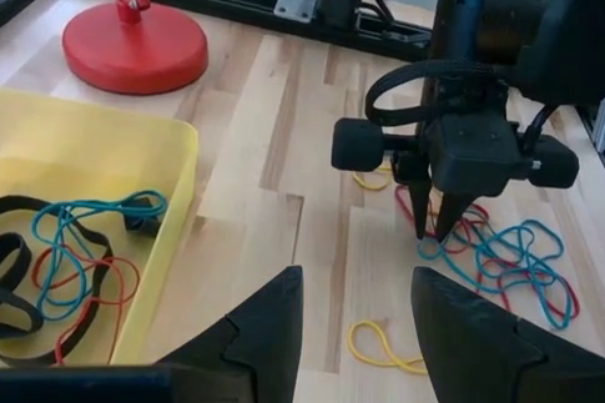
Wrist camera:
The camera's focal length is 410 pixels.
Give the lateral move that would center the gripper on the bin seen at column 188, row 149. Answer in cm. left 11.6
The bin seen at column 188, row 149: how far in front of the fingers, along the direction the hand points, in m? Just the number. 0.218
